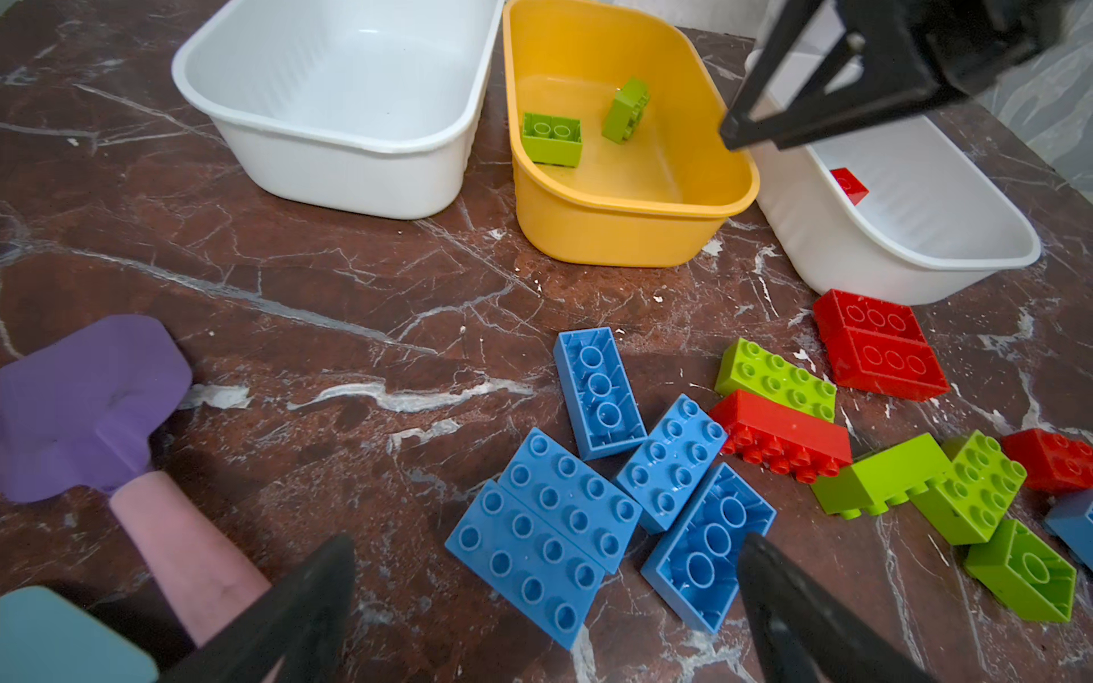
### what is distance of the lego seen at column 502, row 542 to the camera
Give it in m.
Roughly 0.165 metres

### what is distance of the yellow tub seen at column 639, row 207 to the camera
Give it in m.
Roughly 0.215 metres

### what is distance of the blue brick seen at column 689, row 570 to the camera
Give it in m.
Roughly 0.177 metres

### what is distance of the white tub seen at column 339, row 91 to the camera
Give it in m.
Roughly 0.319 metres

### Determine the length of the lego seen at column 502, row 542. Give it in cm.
Roughly 6.3 centimetres

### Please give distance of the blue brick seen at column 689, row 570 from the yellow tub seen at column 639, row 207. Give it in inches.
Roughly 6.8 inches

